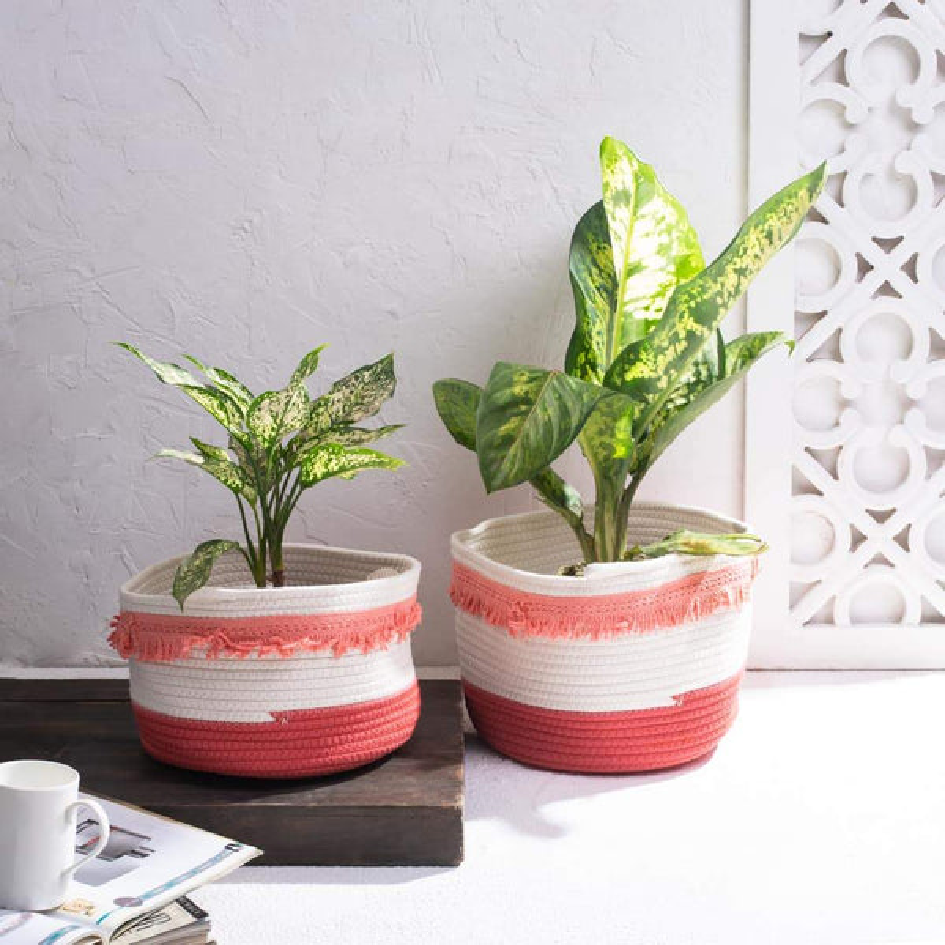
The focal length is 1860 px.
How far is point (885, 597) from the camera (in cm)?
192.8
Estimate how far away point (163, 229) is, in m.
1.848
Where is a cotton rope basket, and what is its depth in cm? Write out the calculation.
Pixel: (274, 665)
Endpoints: (133, 678), (410, 652)
Size in pixels = sqrt((410 - 133)^2 + (678 - 652)^2) = 278 px
Actual size: about 22.5 cm
Depth = focal length * actual size / size in pixels = 1860 * 22.5 / 278 = 150.5 cm
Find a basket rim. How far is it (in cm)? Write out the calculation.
Pixel: (592, 581)
Endpoints: (454, 559), (744, 559)
Size in pixels = 744 - 454 = 290 px
Actual size: about 24.6 cm
Depth = focal length * actual size / size in pixels = 1860 * 24.6 / 290 = 157.8 cm
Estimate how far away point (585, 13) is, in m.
1.827
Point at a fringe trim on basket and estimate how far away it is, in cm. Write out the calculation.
Pixel: (260, 632)
Endpoints: (109, 641), (418, 622)
Size in pixels = sqrt((418 - 109)^2 + (641 - 622)^2) = 310 px
Actual size: about 24.9 cm
Depth = focal length * actual size / size in pixels = 1860 * 24.9 / 310 = 149.4 cm
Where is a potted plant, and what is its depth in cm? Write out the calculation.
Pixel: (613, 567)
Endpoints: (575, 770), (655, 175)
Size in pixels = sqrt((655 - 575)^2 + (770 - 175)^2) = 600 px
Actual size: about 52.0 cm
Depth = focal length * actual size / size in pixels = 1860 * 52.0 / 600 = 161.2 cm
